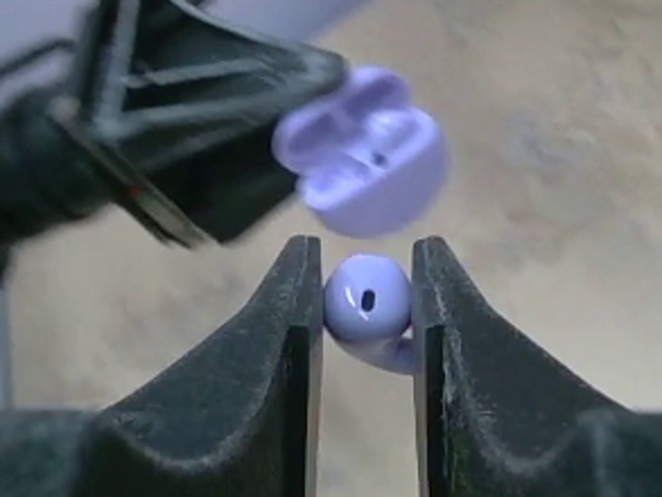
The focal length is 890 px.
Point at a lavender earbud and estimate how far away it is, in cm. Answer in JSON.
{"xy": [369, 290], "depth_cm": 11.8}
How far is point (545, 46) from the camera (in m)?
0.554
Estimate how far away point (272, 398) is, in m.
0.080
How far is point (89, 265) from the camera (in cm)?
62.7
